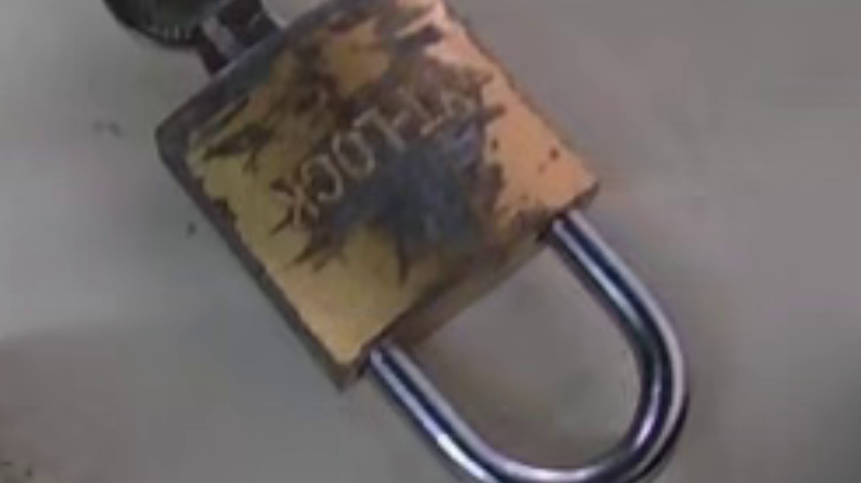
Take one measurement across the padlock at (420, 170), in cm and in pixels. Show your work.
Actual span ≈ 2.3 cm
Edges: (267, 289), (522, 92)
Apparent span = √((522 - 267)² + (289 - 92)²) = 322 px
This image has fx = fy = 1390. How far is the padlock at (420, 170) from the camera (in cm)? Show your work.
Depth = focal length · actual span / apparent span = 1390 · 2.3 / 322 = 9.9 cm
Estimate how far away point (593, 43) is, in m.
0.11
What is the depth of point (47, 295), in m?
0.11
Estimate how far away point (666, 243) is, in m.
0.11
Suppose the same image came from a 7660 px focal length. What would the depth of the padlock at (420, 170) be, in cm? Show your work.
Depth = focal length · actual span / apparent span = 7660 · 2.3 / 322 = 54.7 cm
